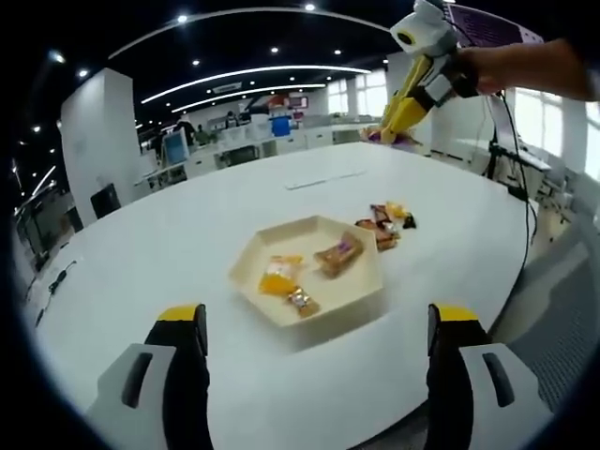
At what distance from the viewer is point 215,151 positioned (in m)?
2.080

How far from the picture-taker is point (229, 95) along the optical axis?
479.6 centimetres

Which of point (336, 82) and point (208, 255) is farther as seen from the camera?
point (336, 82)

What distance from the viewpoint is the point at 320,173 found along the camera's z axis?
0.704 meters

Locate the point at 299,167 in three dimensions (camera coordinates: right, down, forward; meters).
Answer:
(-0.060, -0.235, 0.812)

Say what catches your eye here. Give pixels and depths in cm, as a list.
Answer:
- hexagonal tray [367, 285]: 24.4 cm
- white table [187, 225]: 45.9 cm

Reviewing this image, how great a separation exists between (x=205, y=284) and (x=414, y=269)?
1.075 feet

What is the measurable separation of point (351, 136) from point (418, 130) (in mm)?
1565

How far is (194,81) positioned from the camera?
10.560 ft

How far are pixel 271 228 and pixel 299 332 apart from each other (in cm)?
19.2

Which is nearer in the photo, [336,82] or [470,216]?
[470,216]

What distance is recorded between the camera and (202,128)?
16.460ft

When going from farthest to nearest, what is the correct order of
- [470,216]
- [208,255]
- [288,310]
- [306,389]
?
[470,216]
[208,255]
[288,310]
[306,389]

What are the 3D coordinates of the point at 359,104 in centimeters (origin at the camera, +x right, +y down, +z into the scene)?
(138.3, -357.7, 510.3)

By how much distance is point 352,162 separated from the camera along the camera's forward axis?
810 millimetres

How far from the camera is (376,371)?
0.149 meters

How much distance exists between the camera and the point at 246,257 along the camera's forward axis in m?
0.287

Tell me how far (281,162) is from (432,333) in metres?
0.958
